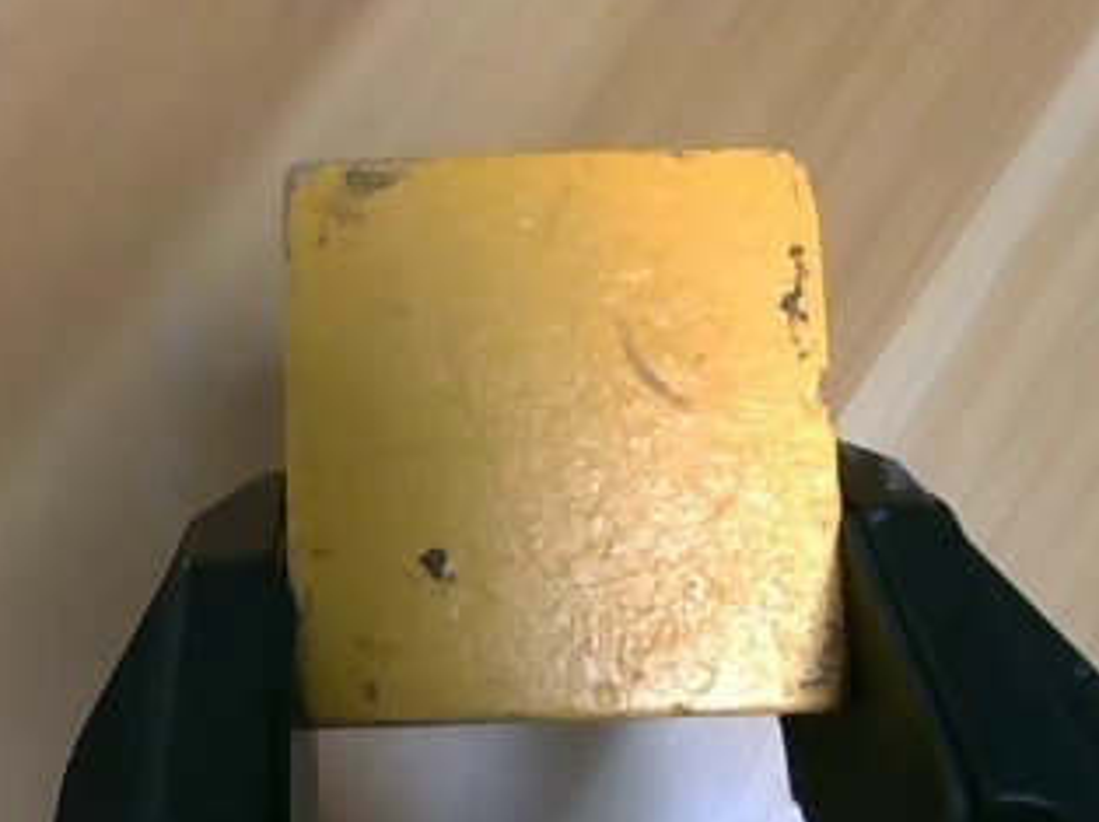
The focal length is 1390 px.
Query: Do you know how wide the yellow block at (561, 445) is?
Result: 4.0 centimeters
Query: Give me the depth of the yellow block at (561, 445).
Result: 10.1 centimeters
